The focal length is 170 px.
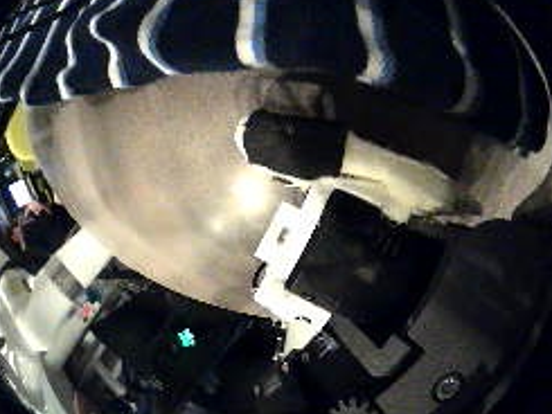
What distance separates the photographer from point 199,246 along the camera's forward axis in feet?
0.29

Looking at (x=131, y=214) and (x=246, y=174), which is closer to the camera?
(x=246, y=174)

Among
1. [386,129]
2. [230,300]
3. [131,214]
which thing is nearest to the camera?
[386,129]

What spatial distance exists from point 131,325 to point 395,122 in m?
0.47

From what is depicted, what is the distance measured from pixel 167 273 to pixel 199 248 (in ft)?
0.23

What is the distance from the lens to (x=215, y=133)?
0.05m

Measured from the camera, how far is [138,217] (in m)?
0.09

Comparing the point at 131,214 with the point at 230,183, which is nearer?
the point at 230,183

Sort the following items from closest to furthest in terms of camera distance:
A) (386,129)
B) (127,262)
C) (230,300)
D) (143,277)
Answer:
1. (386,129)
2. (230,300)
3. (127,262)
4. (143,277)

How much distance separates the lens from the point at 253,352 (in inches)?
11.27

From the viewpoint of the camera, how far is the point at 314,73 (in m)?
0.04

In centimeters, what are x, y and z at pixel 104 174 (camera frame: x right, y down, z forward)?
(-10.6, -1.9, 7.2)

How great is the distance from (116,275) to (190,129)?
459 millimetres

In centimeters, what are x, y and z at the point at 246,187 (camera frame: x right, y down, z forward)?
(-1.1, -0.7, 6.1)

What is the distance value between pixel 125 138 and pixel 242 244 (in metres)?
0.08

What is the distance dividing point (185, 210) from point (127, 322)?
395 mm

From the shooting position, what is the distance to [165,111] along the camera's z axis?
1.87 inches

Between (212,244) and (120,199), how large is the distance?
7.0cm

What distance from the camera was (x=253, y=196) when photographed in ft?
0.20

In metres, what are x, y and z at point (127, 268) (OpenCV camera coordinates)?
(-0.353, 0.157, 0.303)

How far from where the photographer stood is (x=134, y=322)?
0.24 m

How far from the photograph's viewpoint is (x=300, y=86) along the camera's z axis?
0.128 feet

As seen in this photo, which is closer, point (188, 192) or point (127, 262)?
point (188, 192)
